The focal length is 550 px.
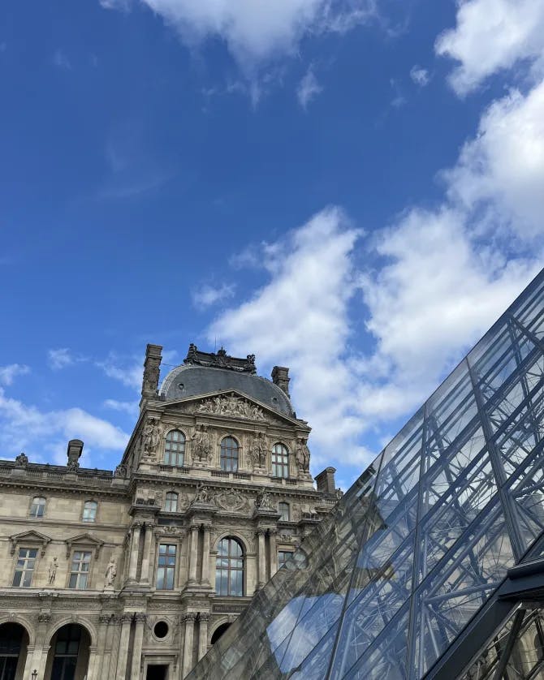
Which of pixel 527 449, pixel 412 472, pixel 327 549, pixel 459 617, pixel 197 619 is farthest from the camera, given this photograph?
pixel 197 619

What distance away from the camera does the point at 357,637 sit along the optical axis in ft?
25.4

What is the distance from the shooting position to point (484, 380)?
32.7 feet

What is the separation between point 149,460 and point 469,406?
2604cm

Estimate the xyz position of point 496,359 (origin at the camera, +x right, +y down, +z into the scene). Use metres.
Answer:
(4.23, 0.36, 10.34)

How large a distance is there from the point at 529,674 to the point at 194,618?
2523 centimetres

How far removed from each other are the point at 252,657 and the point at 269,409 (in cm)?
2596

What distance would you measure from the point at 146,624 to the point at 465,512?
25.7 metres

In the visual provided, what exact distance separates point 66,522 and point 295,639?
955 inches

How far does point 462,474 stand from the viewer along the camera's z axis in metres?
8.45

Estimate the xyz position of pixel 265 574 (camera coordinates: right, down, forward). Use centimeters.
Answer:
(-39, 1334, 3125)

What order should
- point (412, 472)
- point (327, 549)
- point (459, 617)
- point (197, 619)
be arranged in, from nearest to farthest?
point (459, 617)
point (412, 472)
point (327, 549)
point (197, 619)

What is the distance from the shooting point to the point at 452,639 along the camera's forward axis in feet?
19.4

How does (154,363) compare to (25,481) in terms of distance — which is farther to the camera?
(154,363)

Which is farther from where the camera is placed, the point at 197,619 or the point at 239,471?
the point at 239,471

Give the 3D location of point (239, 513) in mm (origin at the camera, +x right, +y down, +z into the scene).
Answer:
(-1959, 10325, 32688)

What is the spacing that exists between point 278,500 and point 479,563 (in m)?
28.7

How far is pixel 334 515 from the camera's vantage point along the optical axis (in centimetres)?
1361

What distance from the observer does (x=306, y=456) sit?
37.0 m

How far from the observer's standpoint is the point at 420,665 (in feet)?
19.7

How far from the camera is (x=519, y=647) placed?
677 cm

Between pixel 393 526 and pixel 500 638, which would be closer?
pixel 500 638

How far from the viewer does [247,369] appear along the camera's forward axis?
4203cm
